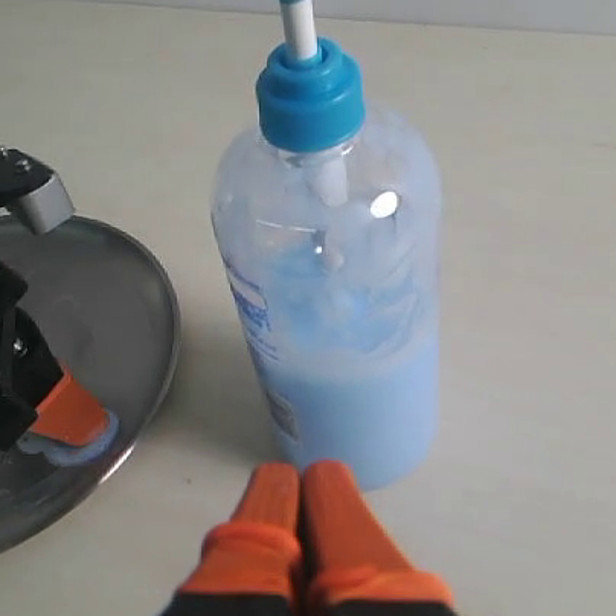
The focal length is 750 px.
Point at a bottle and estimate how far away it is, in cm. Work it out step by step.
Pixel: (328, 195)
Edge pixels: (213, 231), (438, 233)
Apparent size = √((438 - 213)² + (233 - 231)²) = 225 px
Actual size ≈ 8.2 cm
Depth = focal length · actual size / apparent size = 750 · 8.2 / 225 = 27.3 cm
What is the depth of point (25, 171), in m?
0.34
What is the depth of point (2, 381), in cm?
32.8
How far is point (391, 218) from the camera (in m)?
0.26
